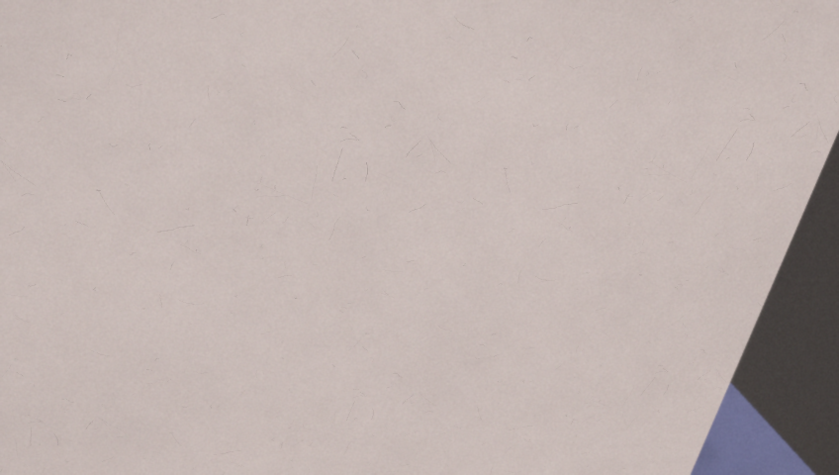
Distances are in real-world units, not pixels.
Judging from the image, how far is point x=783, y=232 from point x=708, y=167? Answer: around 30 mm
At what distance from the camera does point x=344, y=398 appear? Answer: around 214 mm
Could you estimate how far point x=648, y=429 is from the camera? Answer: around 240 mm
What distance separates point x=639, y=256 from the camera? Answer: around 191 mm
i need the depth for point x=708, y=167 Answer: around 176 mm
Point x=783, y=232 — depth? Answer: around 191 mm
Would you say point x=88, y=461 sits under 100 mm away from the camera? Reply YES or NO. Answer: NO
